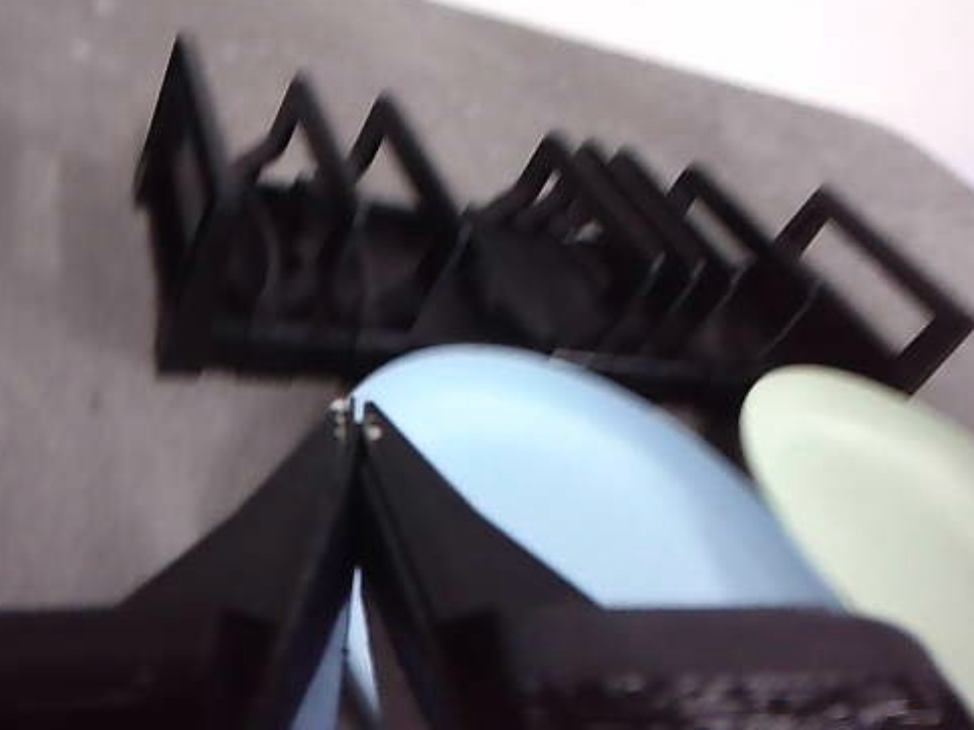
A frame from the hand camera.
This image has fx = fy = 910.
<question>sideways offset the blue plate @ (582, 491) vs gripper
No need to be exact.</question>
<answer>right by 0.09 metres</answer>
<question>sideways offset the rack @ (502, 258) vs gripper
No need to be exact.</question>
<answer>right by 0.07 metres</answer>
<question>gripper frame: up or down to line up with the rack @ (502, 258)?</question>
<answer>down</answer>
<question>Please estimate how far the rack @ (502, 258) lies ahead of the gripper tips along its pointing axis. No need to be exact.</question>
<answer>0.31 metres</answer>
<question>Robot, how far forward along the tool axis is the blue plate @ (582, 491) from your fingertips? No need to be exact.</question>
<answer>0.20 metres</answer>
